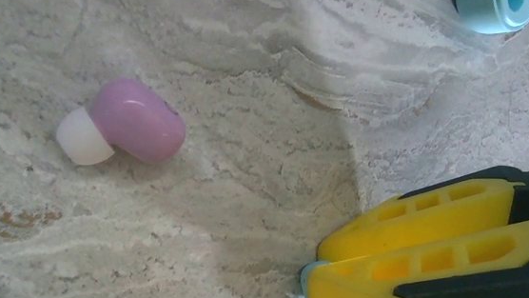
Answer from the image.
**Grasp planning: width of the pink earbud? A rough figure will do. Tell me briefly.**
2 centimetres wide.

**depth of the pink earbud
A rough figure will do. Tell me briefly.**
Roughly 8 centimetres.

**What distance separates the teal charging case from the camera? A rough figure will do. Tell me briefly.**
Approximately 14 centimetres.

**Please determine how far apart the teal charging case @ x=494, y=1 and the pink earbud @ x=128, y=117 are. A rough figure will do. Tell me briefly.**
About 14 centimetres.

